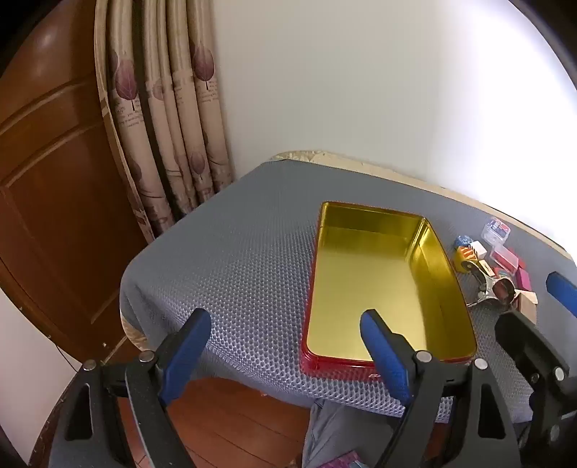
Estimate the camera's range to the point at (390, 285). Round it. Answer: 27 cm
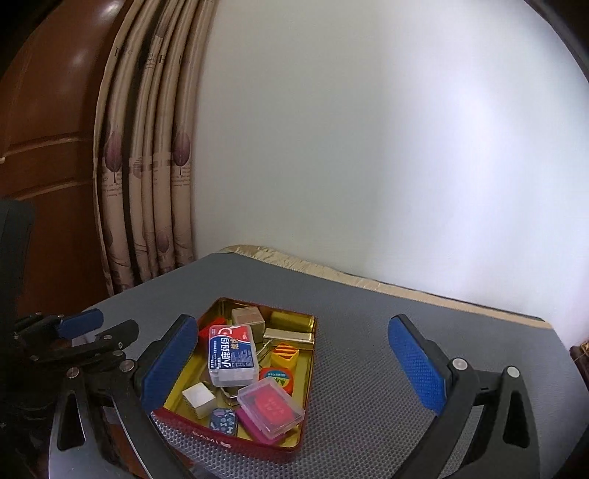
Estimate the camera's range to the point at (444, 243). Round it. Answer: 52 cm
